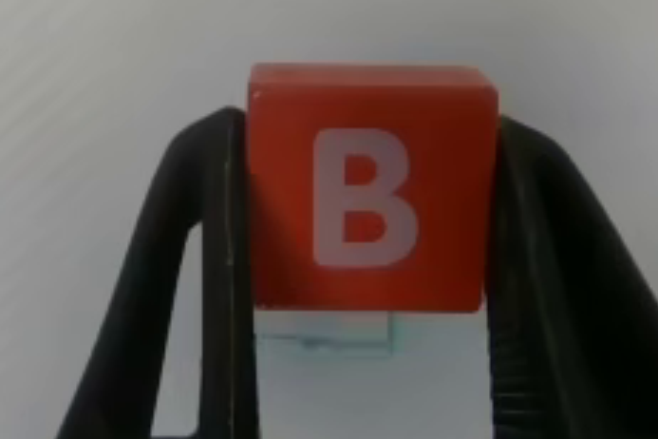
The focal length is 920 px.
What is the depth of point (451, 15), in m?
0.21
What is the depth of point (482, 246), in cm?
11.4
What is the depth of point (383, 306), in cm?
11.6
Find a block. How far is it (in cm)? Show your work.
Position in the image: (368, 132)
Endpoints: (252, 188), (491, 188)
Size in pixels = 491 - 252 = 239 px
Physical size ~ 2.9 cm
Distance from the camera = focal length * physical size / size in pixels = 920 * 2.9 / 239 = 11.2 cm
